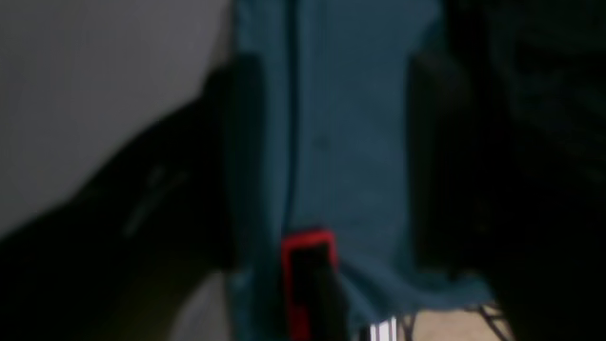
distance from the surface at <560, 90> to the red clamp at pixel <308, 280>?
Options: 361 mm | 203 mm
203 mm
Find the distance between the red clamp at pixel <308, 280> and the camera.
Options: 395 mm | 161 mm | 252 mm
252 mm
What distance separates the surface at <560, 90> from the camera?
Options: 138 mm | 209 mm | 316 mm
316 mm
how far away is the surface at <165, 4> from the camera in this shot
Options: 245 mm | 129 mm | 36 mm | 68 mm
245 mm
For this image, determine the depth of the surface at <243, 24>.
Options: 148 mm | 255 mm | 86 mm | 441 mm
255 mm
